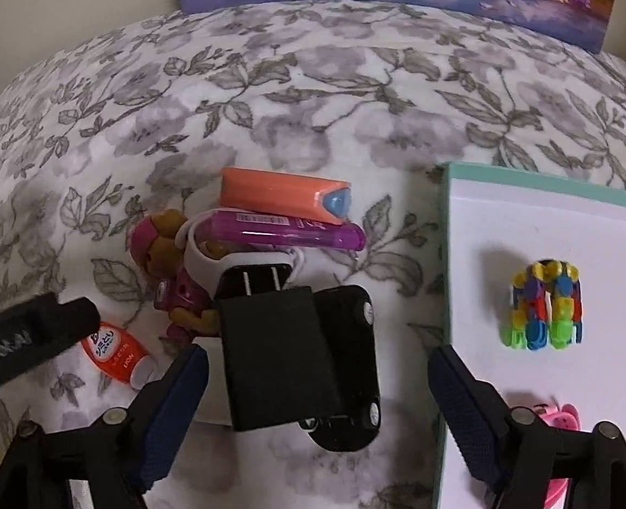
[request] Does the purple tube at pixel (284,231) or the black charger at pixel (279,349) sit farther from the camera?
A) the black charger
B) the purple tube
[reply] B) the purple tube
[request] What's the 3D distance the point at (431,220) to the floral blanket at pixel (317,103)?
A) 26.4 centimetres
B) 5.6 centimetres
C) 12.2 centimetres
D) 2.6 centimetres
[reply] C) 12.2 centimetres
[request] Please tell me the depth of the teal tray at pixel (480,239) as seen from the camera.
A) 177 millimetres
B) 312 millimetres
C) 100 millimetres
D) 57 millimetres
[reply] A) 177 millimetres
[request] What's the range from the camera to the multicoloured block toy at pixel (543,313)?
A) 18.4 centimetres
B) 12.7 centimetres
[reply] B) 12.7 centimetres
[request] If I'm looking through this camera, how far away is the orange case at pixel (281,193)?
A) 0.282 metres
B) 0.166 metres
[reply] B) 0.166 metres
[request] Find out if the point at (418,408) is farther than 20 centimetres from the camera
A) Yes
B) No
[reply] B) No
